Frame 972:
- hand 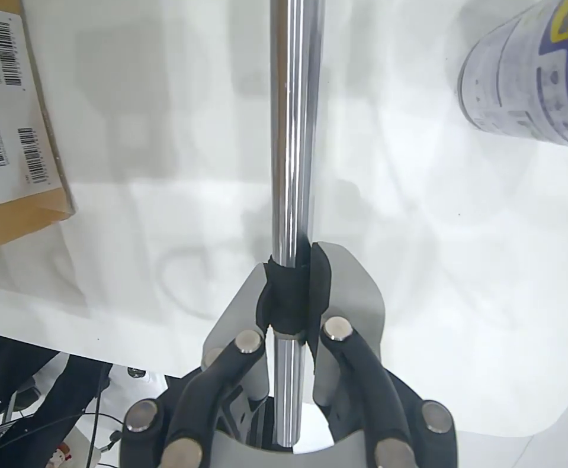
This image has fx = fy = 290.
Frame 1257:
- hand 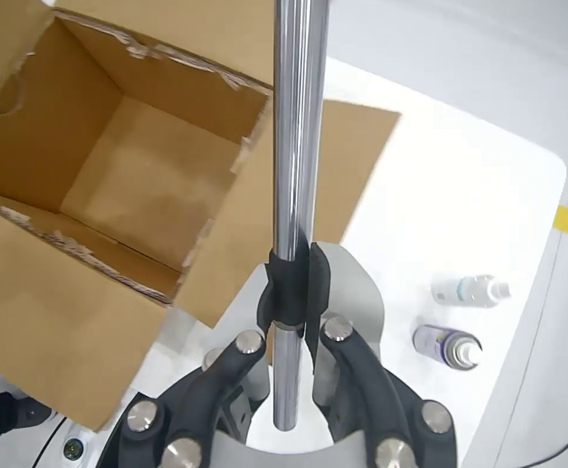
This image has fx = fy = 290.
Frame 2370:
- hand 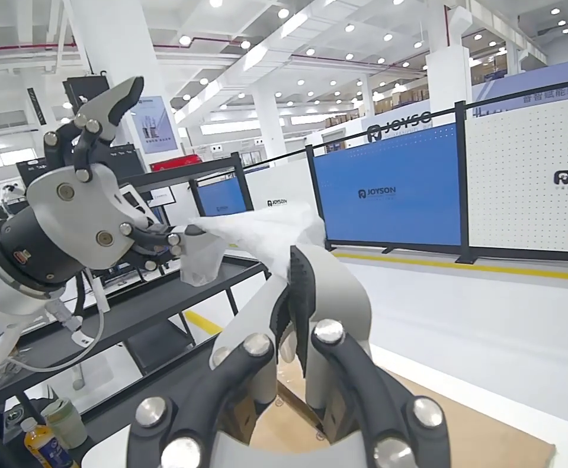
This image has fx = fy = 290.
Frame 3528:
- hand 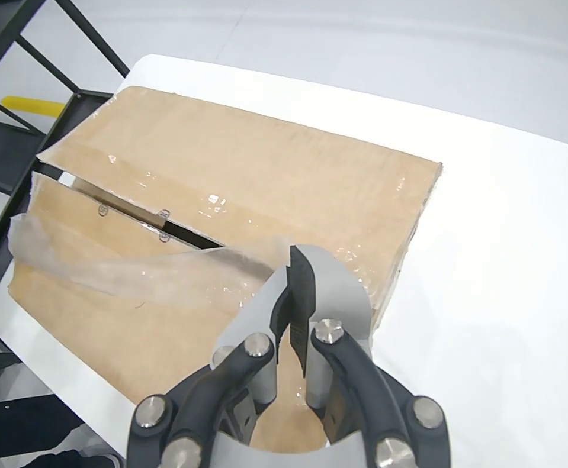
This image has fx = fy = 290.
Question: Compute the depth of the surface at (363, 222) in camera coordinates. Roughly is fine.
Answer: ~18 centimetres

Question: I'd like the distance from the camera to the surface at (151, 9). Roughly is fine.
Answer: ~168 centimetres

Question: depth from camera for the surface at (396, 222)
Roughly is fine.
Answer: ~17 centimetres

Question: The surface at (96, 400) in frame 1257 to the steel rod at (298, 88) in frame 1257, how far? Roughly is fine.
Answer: ~30 centimetres

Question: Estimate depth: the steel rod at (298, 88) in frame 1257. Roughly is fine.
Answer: ~9 centimetres

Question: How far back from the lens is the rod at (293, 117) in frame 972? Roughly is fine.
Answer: ~9 centimetres

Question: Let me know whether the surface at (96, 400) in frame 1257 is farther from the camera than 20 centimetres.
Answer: yes

